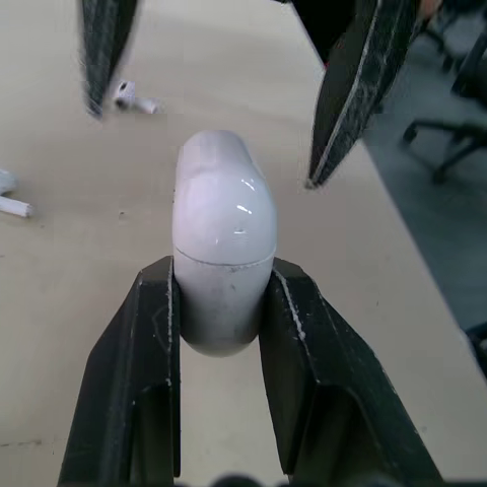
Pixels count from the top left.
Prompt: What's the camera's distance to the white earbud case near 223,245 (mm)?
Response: about 71 mm

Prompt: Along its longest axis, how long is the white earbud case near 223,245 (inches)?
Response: about 1.9 in

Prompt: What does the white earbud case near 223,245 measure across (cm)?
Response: about 2.0 cm

